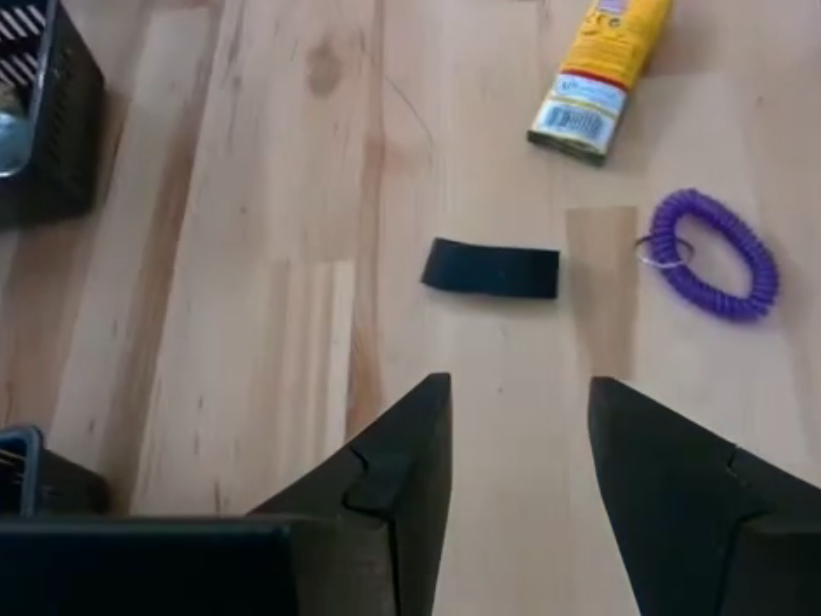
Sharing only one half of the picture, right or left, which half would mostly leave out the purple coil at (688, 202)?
left
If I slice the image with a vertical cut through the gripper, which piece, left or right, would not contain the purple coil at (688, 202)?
left
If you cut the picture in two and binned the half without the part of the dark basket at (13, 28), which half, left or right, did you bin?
right
